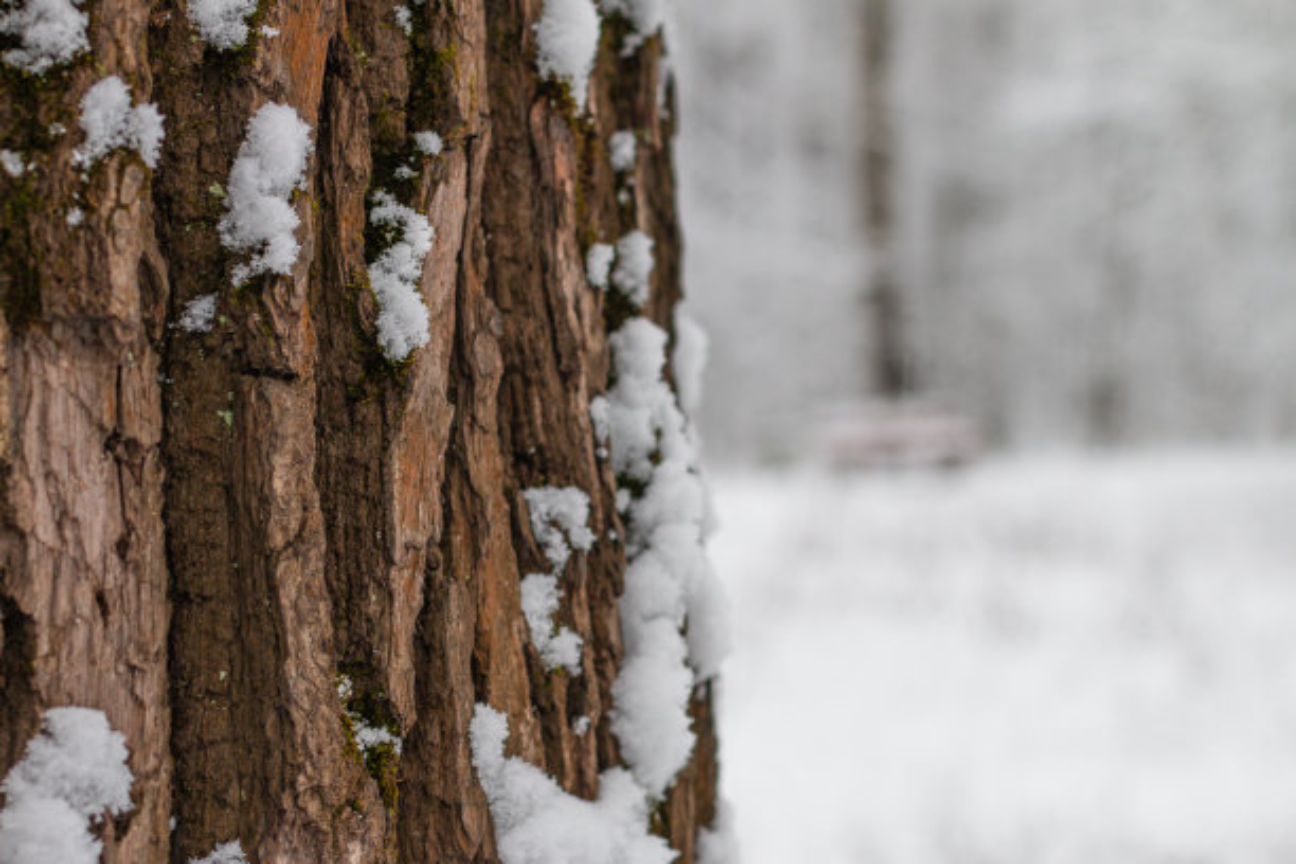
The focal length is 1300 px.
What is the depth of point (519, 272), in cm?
51.1
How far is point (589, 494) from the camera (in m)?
0.528
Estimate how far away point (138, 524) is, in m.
0.430
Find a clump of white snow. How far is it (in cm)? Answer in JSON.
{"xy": [661, 564], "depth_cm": 55.7}
